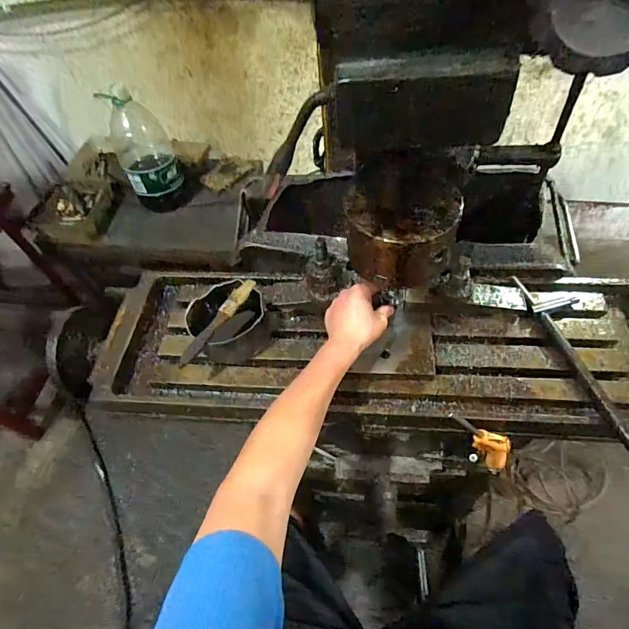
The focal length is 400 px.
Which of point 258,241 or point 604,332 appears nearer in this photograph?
point 604,332

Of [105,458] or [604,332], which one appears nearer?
[604,332]

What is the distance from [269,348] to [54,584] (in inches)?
47.17

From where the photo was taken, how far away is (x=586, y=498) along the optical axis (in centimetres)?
118.7

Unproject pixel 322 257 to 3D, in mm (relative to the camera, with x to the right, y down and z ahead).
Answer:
(12, -69, 529)

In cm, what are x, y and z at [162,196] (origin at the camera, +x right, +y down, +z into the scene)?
(-51.0, -38.7, 143.1)

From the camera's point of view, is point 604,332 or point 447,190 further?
point 604,332

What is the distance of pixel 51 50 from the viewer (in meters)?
1.676

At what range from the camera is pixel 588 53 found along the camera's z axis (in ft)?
0.785

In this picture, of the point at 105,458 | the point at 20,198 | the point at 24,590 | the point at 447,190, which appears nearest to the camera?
the point at 447,190

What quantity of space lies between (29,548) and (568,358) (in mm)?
1602

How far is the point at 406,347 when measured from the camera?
0.541 m

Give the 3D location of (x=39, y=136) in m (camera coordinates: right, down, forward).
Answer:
(-1.186, -0.754, 1.887)

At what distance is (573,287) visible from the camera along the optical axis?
0.606 metres

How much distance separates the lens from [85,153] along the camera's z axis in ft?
5.377

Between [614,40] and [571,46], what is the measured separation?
0.021 metres

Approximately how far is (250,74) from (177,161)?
0.436m

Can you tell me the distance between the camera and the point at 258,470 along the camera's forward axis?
1.133ft

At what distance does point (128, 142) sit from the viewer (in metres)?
1.399

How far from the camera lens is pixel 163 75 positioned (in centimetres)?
159.3

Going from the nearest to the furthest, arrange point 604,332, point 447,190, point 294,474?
point 294,474 < point 447,190 < point 604,332

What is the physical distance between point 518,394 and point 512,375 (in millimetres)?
31

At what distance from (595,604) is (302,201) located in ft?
4.652
